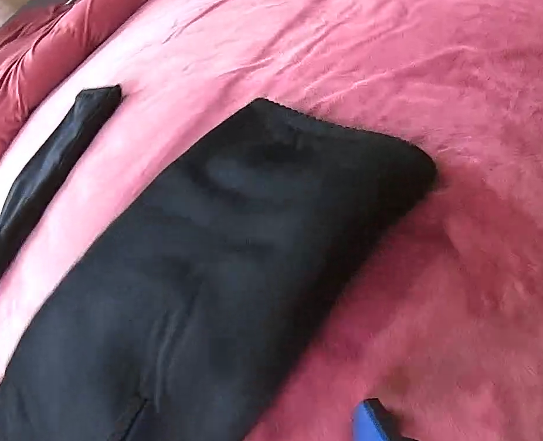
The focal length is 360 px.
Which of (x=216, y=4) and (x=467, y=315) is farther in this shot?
(x=216, y=4)

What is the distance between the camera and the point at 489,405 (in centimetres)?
9.0

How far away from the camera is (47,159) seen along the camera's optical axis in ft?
1.16

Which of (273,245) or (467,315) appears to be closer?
(467,315)

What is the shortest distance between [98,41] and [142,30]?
0.37 metres

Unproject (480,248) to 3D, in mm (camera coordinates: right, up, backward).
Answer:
(80, -7, -122)

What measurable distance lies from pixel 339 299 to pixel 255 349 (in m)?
0.04

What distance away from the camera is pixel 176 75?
1.160ft

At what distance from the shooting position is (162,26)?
1.826ft

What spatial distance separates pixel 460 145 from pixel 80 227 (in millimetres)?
271

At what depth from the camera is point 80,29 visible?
83.4 cm

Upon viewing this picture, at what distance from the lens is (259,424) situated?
0.396 ft

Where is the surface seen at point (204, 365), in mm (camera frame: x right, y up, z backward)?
(-26, -54, -128)

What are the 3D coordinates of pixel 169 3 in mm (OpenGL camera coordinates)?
(-212, 505, -691)

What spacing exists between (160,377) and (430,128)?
0.17 meters

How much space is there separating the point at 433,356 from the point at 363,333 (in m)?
0.03

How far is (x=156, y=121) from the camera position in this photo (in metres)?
0.30

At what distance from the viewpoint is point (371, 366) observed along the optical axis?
117mm

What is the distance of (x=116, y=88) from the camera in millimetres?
366

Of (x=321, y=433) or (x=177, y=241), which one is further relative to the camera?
(x=177, y=241)

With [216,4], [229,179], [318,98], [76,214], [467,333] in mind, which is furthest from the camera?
[216,4]

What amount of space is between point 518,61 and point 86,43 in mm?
1039

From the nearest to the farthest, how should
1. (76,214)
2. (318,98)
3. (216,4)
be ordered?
(318,98), (76,214), (216,4)
